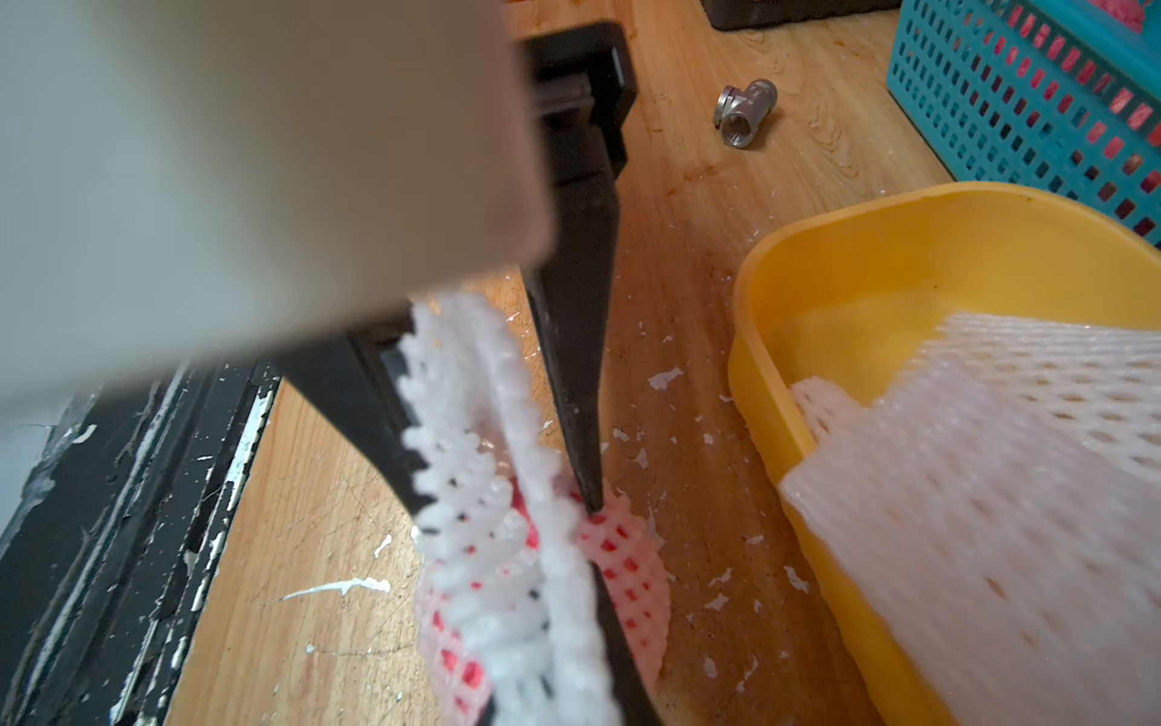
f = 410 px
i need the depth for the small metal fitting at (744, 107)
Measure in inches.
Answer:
about 11.5 inches
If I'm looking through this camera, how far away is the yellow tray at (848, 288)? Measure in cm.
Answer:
about 21.7 centimeters
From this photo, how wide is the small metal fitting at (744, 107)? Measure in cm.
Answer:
about 3.6 centimeters
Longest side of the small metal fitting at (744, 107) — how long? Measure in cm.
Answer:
about 5.5 centimeters
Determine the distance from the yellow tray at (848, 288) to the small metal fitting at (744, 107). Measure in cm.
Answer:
about 15.4 centimeters
